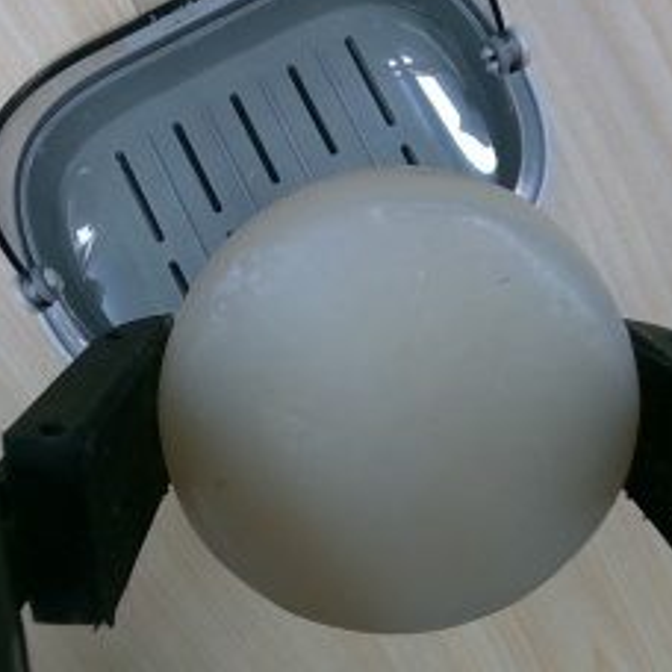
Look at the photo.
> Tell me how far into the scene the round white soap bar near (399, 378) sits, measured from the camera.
Approx. 78 millimetres.
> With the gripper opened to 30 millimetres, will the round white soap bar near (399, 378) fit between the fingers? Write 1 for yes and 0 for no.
0
